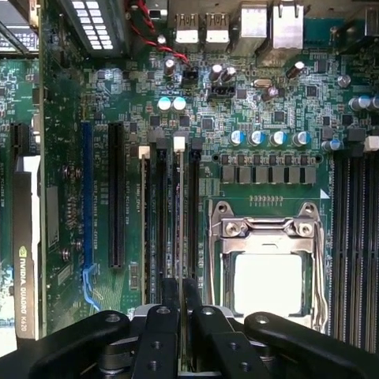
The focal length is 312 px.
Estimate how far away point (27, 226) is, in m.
0.13
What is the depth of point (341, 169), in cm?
19.3
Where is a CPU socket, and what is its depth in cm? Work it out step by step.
Position in the image: (269, 273)
Opposite edges: (221, 266), (323, 267)
Size in the image = sqrt((323 - 221)^2 + (267 - 266)^2) = 102 px
Physical size ≈ 6.6 cm
Distance from the camera = focal length * physical size / size in the image = 312 * 6.6 / 102 = 20.2 cm
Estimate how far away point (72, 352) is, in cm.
8.4
